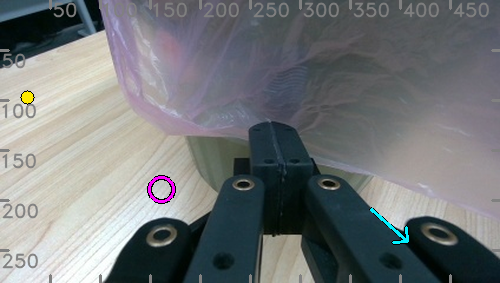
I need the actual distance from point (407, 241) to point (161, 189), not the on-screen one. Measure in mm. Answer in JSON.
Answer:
{"answer_mm": 168}
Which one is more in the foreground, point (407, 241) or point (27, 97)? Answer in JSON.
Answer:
{"answer": "point (407, 241)"}
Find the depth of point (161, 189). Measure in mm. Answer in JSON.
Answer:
{"answer_mm": 191}
